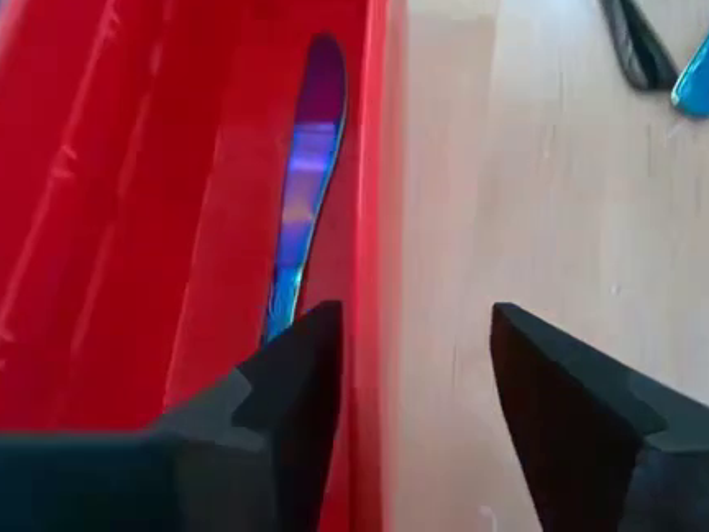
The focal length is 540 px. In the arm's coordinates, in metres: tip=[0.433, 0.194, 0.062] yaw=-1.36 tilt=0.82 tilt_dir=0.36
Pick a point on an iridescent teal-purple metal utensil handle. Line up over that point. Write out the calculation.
Iridescent teal-purple metal utensil handle: pixel (698, 91)
Where the gripper would land: (438, 385)
Offset right in the picture ≈ 0.106 m
Offset up in the picture ≈ 0.108 m
Picture right, in the arm's axes = (cos(yaw), sin(yaw)) = (cos(-1.36), sin(-1.36)) = (0.209, -0.978)
Picture up, in the arm's axes = (-sin(yaw), cos(yaw)) = (0.978, 0.209)
Move = offset right · picture right + offset up · picture up = 0.106 · (0.209, -0.978) + 0.108 · (0.978, 0.209) = (0.128, -0.081) m
Target = tip + move = (0.433, 0.194) + (0.128, -0.081) = (0.561, 0.113) m
Distance to move = √(0.128² + (-0.081)²) = 0.151 m
Already lined up (within 0.02 m)? 0.151 ≥ 0.02, so no
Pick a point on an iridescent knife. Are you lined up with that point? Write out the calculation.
Iridescent knife: pixel (324, 91)
Where the gripper would land: (438, 385)
Offset right in the picture ≈ -0.040 m
Offset up in the picture ≈ 0.116 m
Picture right, in the arm's axes = (cos(yaw), sin(yaw)) = (cos(-1.36), sin(-1.36)) = (0.209, -0.978)
Picture up, in the arm's axes = (-sin(yaw), cos(yaw)) = (0.978, 0.209)
Move = offset right · picture right + offset up · picture up = -0.040 · (0.209, -0.978) + 0.116 · (0.978, 0.209) = (0.105, 0.063) m
Target = tip + move = (0.433, 0.194) + (0.105, 0.063) = (0.538, 0.257) m
Distance to move = √(0.105² + 0.063²) = 0.122 m
Lined up (within 0.02 m)? 0.122 ≥ 0.02, so no
